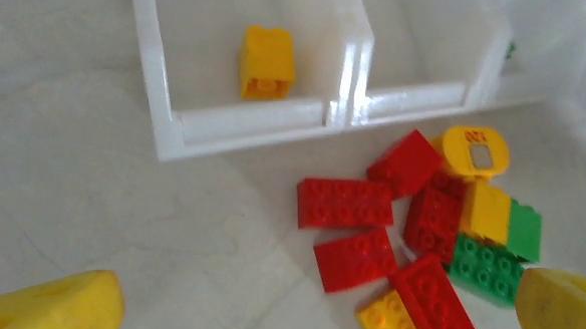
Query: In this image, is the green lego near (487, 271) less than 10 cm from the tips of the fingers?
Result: nope
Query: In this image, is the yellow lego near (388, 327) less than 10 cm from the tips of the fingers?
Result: nope
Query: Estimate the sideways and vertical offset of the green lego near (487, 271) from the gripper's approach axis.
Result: right 12.4 cm, then down 13.6 cm
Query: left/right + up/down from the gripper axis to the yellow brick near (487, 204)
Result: right 12.6 cm, then down 9.5 cm
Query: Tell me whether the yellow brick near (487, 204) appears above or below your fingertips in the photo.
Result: above
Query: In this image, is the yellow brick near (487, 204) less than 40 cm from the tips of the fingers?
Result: yep
